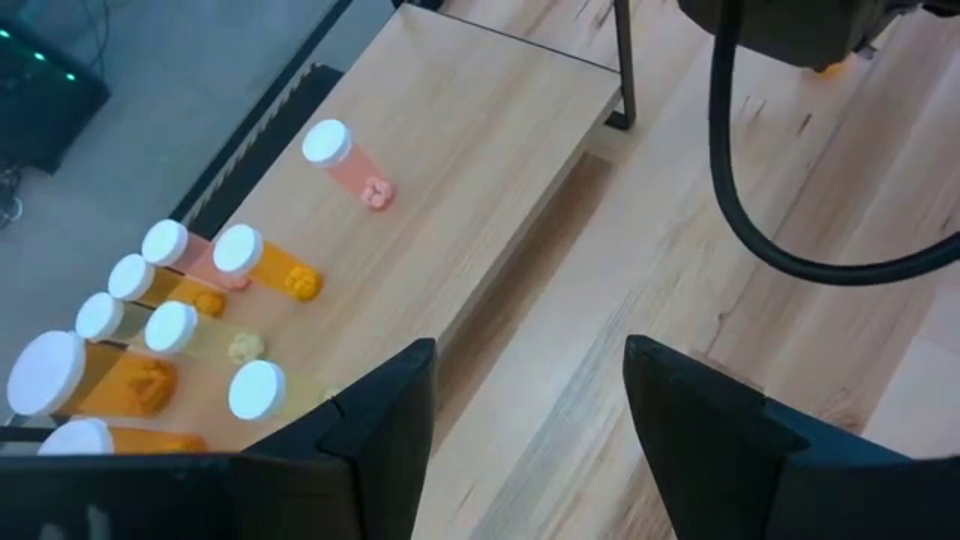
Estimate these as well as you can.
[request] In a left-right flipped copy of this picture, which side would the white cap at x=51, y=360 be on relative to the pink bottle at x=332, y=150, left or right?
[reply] right
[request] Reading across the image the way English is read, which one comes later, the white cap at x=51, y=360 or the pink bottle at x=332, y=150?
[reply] the pink bottle
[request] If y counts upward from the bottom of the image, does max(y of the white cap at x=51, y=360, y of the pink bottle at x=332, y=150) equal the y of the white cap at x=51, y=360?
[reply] no
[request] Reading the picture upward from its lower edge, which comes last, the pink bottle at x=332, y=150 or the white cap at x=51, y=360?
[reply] the pink bottle
